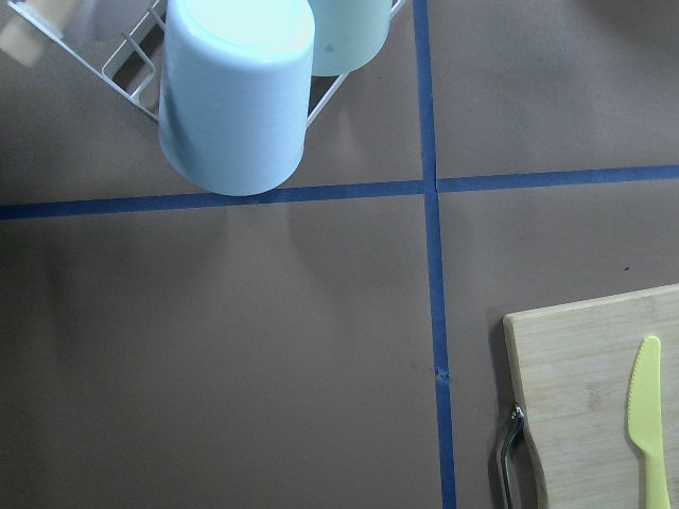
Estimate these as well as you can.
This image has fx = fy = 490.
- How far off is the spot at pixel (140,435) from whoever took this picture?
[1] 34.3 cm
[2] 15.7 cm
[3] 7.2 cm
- 1
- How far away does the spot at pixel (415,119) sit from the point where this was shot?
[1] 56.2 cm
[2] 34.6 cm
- 2
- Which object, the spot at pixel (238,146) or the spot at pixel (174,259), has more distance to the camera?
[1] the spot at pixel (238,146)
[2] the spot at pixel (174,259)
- 2
